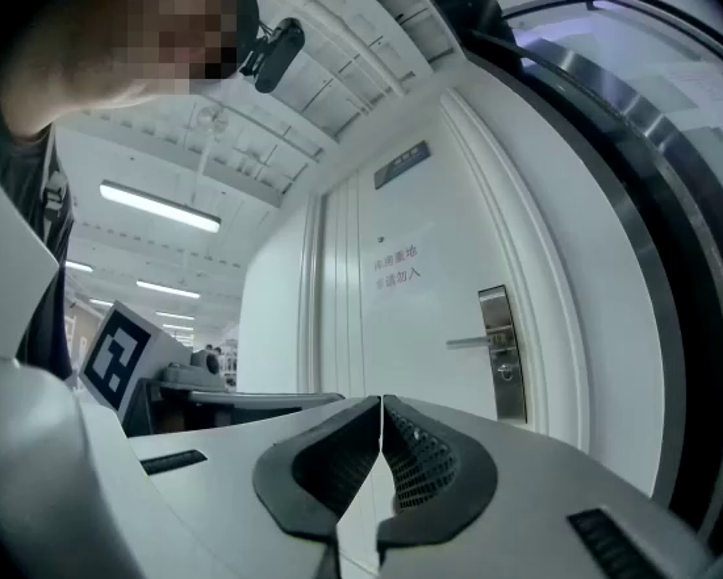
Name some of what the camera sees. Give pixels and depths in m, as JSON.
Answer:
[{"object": "lock plate", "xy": [501, 353], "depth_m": 0.379}]

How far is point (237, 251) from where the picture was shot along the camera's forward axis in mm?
2397

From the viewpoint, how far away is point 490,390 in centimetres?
37.6

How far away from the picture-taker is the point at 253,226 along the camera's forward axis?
6.878 feet

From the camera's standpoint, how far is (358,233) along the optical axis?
0.881 m

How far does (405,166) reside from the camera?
80.4 cm

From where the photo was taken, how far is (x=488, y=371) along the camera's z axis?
1.292 feet

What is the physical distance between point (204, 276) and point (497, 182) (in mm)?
3386

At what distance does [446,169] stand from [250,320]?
5.141 ft

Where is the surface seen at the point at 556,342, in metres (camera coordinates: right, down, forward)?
(0.383, 0.101, 0.280)

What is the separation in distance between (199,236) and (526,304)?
3.000 metres

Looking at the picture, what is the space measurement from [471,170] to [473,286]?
0.390 m

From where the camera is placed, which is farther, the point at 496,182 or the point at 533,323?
the point at 496,182

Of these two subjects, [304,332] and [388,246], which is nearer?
[388,246]

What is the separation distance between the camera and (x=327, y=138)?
1.367 meters

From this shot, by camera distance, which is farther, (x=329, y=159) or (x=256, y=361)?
(x=329, y=159)

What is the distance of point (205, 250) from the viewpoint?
228.6 centimetres

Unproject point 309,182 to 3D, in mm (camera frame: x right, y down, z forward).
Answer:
(-423, -861, 1487)
